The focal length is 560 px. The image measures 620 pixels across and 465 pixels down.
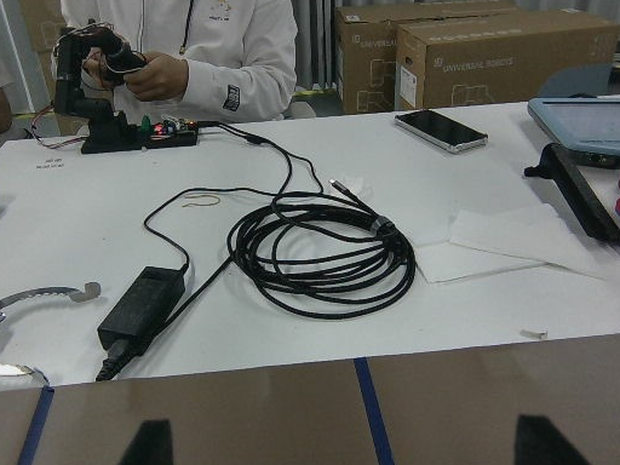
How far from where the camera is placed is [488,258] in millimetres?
668

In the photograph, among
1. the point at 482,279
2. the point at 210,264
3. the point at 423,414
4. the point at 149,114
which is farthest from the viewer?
the point at 149,114

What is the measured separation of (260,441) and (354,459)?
0.064m

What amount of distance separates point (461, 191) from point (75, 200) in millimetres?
563

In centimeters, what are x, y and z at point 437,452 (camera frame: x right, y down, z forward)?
(8.3, 14.4, 37.1)

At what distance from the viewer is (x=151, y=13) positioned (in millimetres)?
1269

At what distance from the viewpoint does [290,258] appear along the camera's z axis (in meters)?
0.681

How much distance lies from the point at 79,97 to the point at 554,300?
803mm

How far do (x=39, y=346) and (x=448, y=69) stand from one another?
7.342 ft

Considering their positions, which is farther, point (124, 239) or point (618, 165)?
point (618, 165)

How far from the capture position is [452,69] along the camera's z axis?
2460 mm

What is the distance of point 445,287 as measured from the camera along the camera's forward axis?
63.1 cm

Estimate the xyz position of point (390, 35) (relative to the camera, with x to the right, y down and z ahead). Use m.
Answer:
(0.396, -0.969, 2.772)

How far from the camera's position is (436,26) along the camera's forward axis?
263.8 cm

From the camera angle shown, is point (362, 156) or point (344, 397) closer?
point (344, 397)

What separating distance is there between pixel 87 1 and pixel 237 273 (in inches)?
37.78

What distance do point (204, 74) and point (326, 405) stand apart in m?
0.940

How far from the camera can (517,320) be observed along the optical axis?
22.92 inches

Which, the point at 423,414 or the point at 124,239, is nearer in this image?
the point at 423,414

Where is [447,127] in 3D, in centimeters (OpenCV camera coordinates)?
(23.5, -17.9, 96.6)

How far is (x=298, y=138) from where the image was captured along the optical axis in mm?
982

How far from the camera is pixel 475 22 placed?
267.3 centimetres

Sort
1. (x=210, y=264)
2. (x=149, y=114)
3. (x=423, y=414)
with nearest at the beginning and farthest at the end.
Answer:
(x=423, y=414) → (x=210, y=264) → (x=149, y=114)
